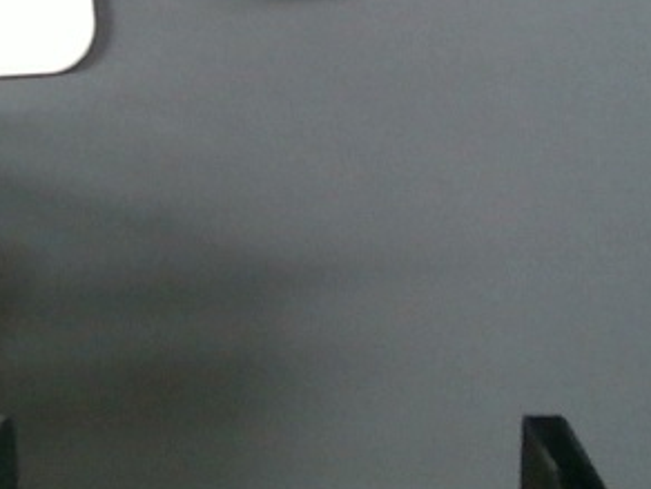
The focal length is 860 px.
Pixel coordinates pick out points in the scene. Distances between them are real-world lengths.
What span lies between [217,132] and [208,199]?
4.8 centimetres

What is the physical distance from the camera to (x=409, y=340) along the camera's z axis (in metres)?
0.63

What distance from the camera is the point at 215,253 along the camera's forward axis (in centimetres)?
61.8

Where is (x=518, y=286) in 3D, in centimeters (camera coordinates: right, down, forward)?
(13.6, 2.9, 61.6)

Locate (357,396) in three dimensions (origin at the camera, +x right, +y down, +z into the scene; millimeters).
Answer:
(23, 108, 641)

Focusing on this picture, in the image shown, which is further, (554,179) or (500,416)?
(500,416)

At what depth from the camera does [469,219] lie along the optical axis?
0.60 meters

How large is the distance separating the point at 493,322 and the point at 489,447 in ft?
0.31

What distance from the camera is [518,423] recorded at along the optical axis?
64.2 cm

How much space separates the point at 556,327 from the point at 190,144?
0.948ft

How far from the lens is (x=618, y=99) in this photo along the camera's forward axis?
581 millimetres

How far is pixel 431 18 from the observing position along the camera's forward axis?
0.57 meters

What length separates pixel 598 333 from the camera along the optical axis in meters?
0.62

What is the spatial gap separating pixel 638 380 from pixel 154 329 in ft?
1.14

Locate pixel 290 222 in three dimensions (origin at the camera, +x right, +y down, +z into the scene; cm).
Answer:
(-2.5, -1.7, 61.0)

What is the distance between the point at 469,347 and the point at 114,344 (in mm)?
256

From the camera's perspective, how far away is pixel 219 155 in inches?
23.61

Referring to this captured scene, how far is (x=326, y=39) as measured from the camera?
1.894ft

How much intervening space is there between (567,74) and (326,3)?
0.17 meters

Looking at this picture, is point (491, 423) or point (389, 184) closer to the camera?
point (389, 184)

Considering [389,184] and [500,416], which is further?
[500,416]
